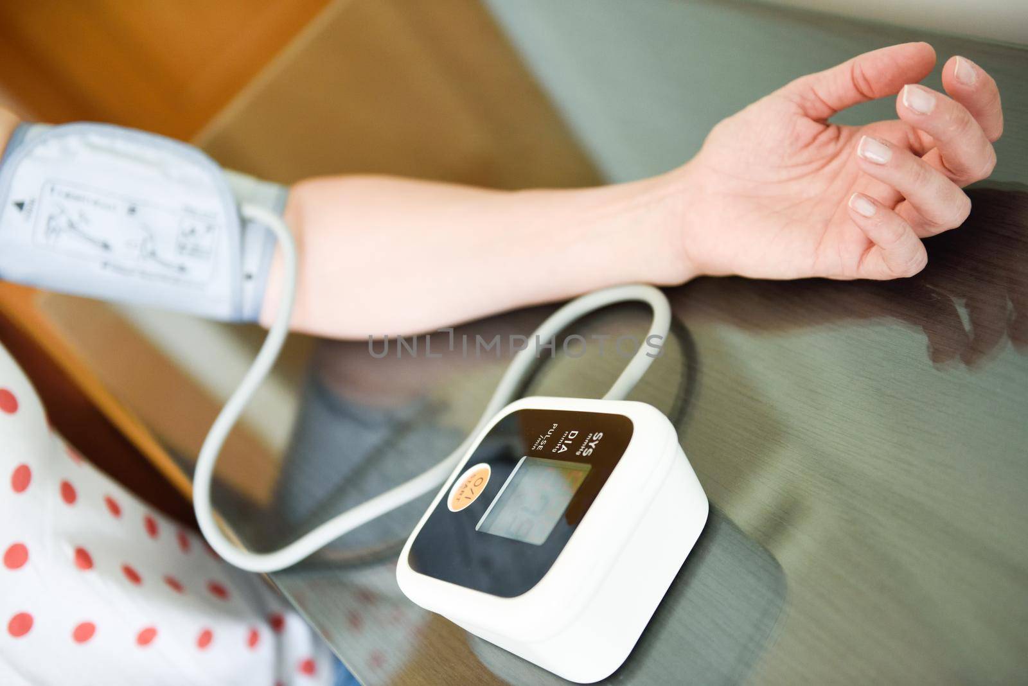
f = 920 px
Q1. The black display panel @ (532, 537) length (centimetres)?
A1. 9.6

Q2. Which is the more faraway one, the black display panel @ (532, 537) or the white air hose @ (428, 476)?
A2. white air hose

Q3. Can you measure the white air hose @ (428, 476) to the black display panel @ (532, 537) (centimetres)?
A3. 10.8

